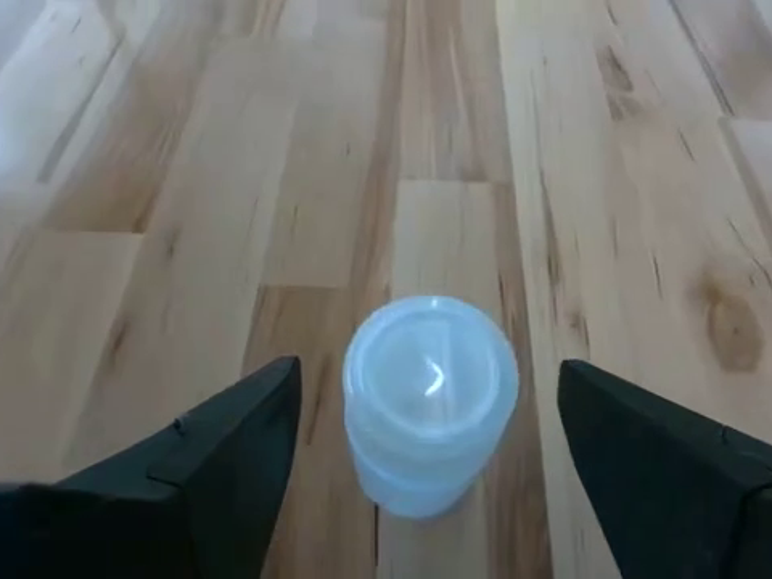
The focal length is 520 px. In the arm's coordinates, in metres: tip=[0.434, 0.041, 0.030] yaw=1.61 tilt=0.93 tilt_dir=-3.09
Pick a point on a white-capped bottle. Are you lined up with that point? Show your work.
White-capped bottle: at (430, 399)
Spot straight below the gripper: (440, 384)
Gap right in the image ≈ -0.003 m
Gap up in the image ≈ -0.010 m
Image right, in the arm's axes = (cos(yaw), sin(yaw)) = (cos(1.61), sin(1.61)) = (-0.039, 0.999)
Image up, in the arm's axes = (-sin(yaw), cos(yaw)) = (-0.999, -0.039)
Move = gap right × image right + gap up × image up = -0.003 × (-0.039, 0.999) + (-0.010) × (-0.999, -0.039) = (0.010, -0.003) m
Target = tip + move = (0.434, 0.041) + (0.010, -0.003) = (0.444, 0.038) m
Length of the move = √(0.010² + (-0.003)²) = 0.010 m
Lined up (within 0.02 m)? 0.010 < 0.02, so yes
